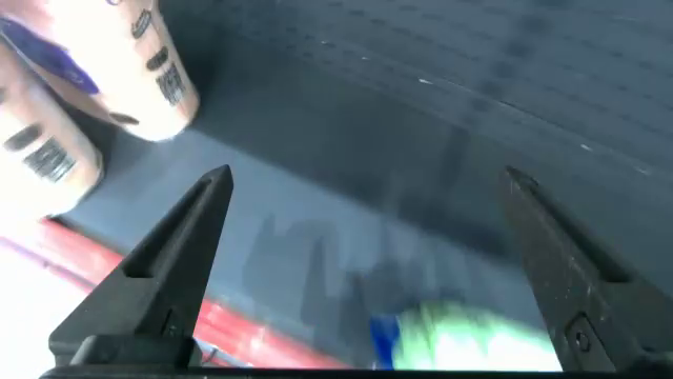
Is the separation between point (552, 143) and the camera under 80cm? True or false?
True
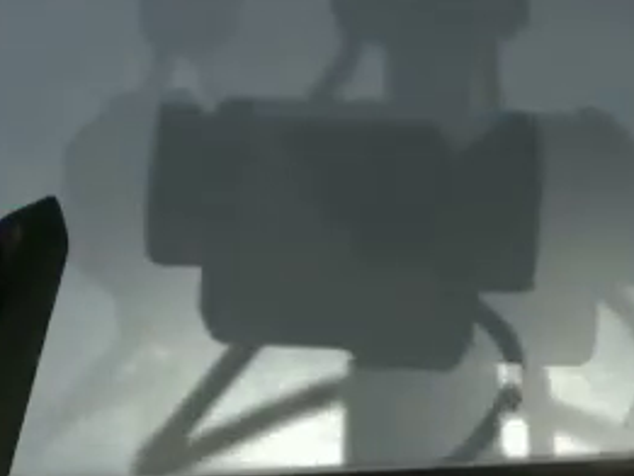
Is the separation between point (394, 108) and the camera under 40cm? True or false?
True
